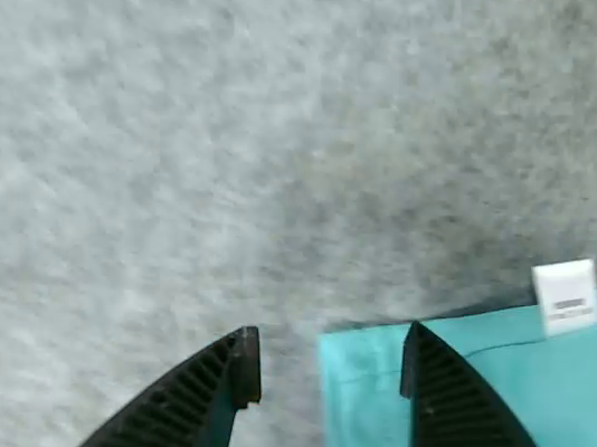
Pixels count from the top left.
Input: The surface at (533,26) closer than the surface at (18,414)? Write 1 for yes and 0 for no.
Output: 1
Input: I want to know how far the surface at (320,59) is from the camera. A rough figure will do. Say it as you would aloud.
Output: twelve centimetres
Input: How far does the camera sit from the white tag located at (562,296)? A rough figure will do. Say it as you would aloud.
Output: fourteen centimetres
Input: distance from camera to the surface at (277,148)? A rough figure will do. Say it as you would aloud.
Output: twelve centimetres
Input: distance from camera to the surface at (130,199)? A rough figure will do. Say it as you would aloud.
Output: thirteen centimetres
Input: Please estimate how far the white tag located at (562,296) lies from the surface at (533,26). A rough figure will do. Say it as you would aloud.
Output: seven centimetres
Input: What's the distance to the surface at (292,436) from the camera position? A rough figure will do. Say it as you would aloud.
Output: sixteen centimetres
